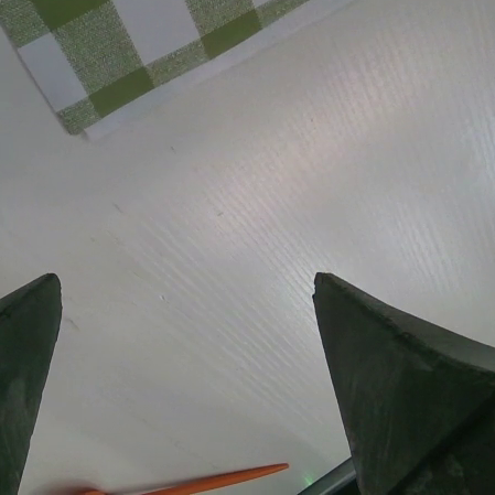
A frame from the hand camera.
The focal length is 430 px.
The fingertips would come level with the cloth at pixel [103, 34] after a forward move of 7 centimetres.
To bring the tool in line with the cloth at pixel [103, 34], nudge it left.
